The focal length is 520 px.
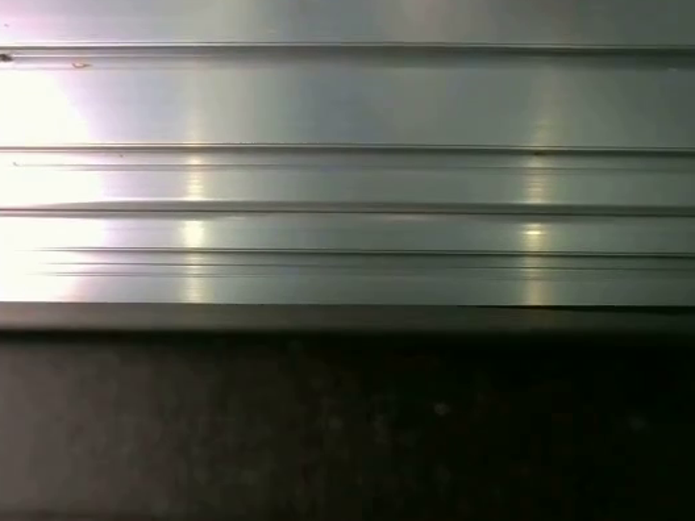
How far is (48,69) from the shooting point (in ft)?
0.67

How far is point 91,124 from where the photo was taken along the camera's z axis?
0.21m

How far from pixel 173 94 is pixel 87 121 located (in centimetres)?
3.9

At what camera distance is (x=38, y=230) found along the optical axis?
0.22 metres

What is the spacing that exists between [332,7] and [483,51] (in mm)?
62

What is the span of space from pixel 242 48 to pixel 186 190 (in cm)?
6.2

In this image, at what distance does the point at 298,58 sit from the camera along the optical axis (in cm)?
20.6

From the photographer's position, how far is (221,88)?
20.7cm

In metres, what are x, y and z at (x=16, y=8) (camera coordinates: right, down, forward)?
(-0.130, -0.099, 0.198)

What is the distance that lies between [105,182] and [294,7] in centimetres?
10.6

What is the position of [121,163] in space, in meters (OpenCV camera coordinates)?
(-0.096, -0.041, 0.216)

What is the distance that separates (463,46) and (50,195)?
0.596ft

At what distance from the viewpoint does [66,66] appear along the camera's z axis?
20.4 centimetres

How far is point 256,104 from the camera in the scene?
0.688 ft

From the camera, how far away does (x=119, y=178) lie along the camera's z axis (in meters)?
0.22

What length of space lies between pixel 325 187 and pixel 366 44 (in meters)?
0.06

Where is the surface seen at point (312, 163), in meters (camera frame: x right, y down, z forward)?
(-0.015, -0.040, 0.219)

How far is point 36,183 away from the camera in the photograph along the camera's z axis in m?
0.22
